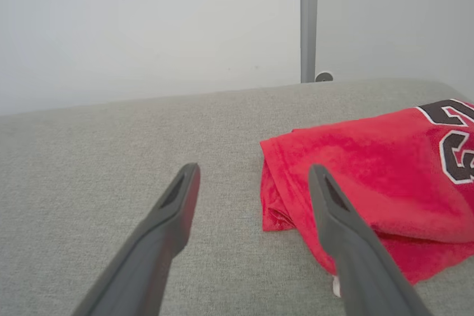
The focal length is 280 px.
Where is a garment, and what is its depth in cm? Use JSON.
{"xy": [444, 189], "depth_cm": 20.3}
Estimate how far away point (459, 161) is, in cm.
23.0
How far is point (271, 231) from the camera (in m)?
0.234
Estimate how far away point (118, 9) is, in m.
0.578
